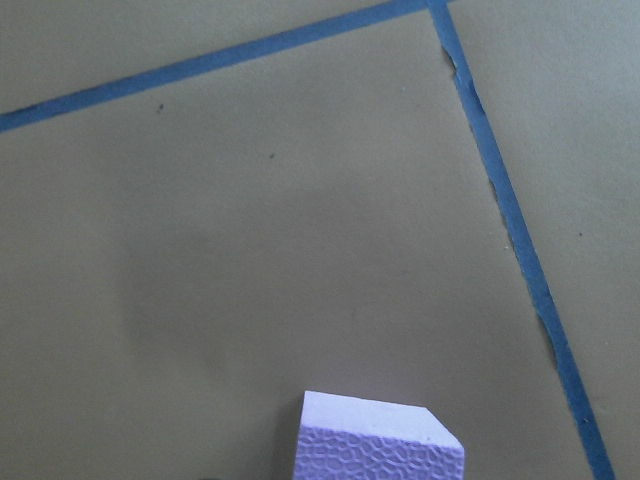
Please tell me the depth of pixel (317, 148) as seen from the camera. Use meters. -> 0.242
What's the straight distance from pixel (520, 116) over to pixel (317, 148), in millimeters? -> 108
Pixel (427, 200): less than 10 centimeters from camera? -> no
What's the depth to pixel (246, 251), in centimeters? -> 23.6
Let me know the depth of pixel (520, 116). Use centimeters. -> 24.3
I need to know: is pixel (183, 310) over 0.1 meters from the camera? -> yes
